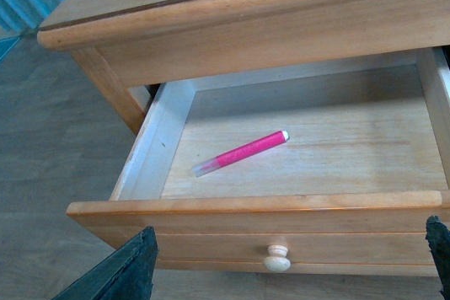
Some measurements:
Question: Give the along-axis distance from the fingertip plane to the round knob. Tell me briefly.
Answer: 137 millimetres from the fingertips.

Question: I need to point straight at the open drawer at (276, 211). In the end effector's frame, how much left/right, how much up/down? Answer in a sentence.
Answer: It's 4 millimetres right and 93 millimetres down.

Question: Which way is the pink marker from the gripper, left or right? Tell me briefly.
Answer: Should be left.

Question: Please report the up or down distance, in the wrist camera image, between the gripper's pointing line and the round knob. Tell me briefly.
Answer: Target offset 154 millimetres down.

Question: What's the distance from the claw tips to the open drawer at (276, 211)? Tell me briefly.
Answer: Around 159 millimetres, I'd say.

